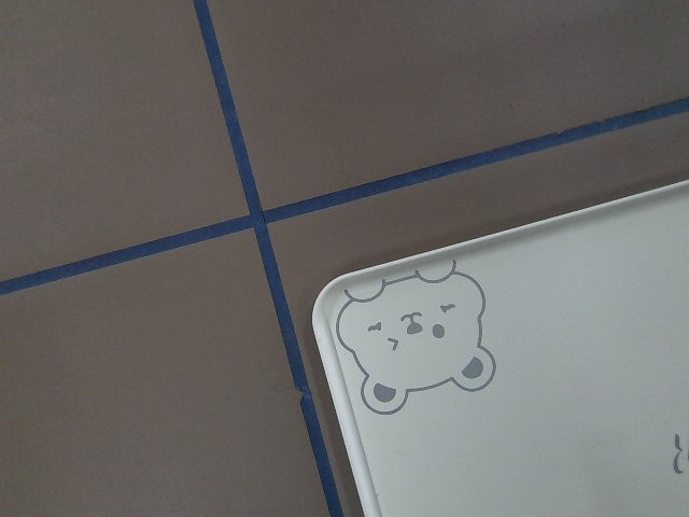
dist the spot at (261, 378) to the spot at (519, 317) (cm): 20.0
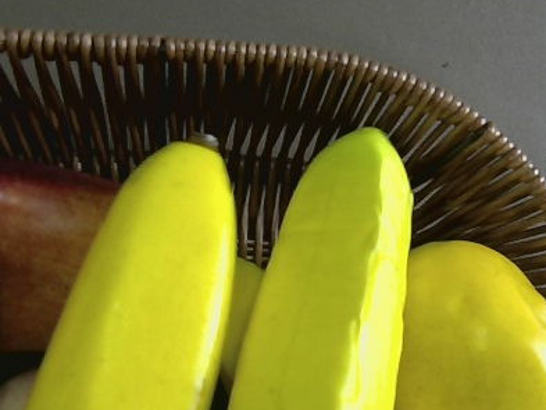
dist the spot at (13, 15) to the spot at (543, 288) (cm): 21.2
